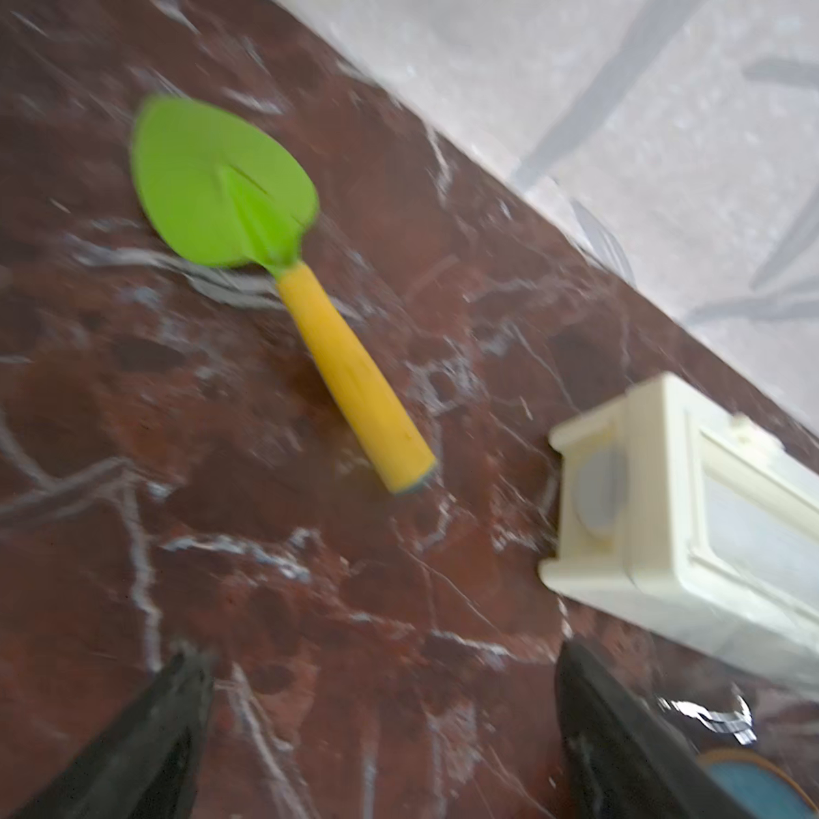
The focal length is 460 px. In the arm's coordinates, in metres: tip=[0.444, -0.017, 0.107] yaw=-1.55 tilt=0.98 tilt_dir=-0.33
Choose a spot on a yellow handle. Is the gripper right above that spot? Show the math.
Yellow handle: pixel (395, 448)
Where the gripper would land: (268, 650)
Offset right in the image ~ 0.040 m
Offset up in the image ~ 0.072 m
Image right, in the arm's axes = (cos(yaw), sin(yaw)) = (cos(-1.55), sin(-1.55)) = (0.021, -1.000)
Image up, in the arm's axes = (-sin(yaw), cos(yaw)) = (1.000, 0.021)
Move = offset right * image right + offset up * image up = 0.040 * (0.021, -1.000) + 0.072 * (1.000, 0.021) = (0.073, -0.038) m
Goal = tip + move = (0.444, -0.017) + (0.073, -0.038) = (0.517, -0.055) m
Distance to move = sqrt(0.073**2 + (-0.038)**2) = 0.082 m
Lined up (within 0.02 m)? 0.082 >= 0.02, so no
